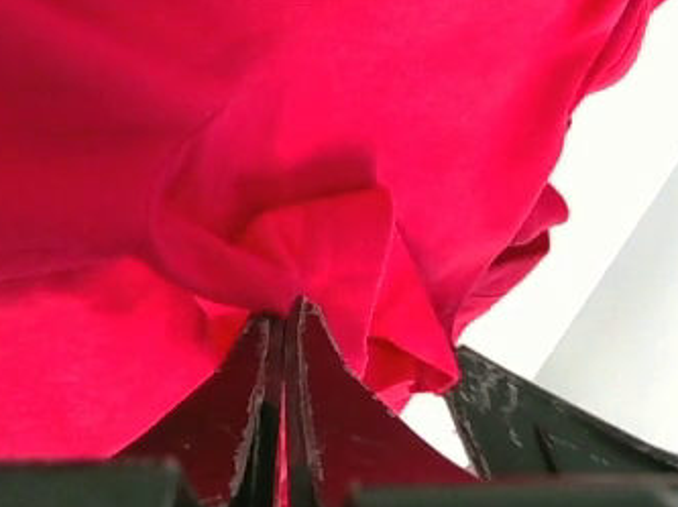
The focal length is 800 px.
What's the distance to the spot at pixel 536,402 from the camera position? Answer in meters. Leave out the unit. 0.255
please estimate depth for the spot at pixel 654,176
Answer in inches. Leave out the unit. 17.7
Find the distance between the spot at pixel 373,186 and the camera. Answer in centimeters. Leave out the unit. 19.8
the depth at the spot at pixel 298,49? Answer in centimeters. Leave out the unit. 14.6
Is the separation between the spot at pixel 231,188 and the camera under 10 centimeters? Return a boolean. False
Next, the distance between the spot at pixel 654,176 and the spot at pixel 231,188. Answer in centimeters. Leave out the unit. 35.0
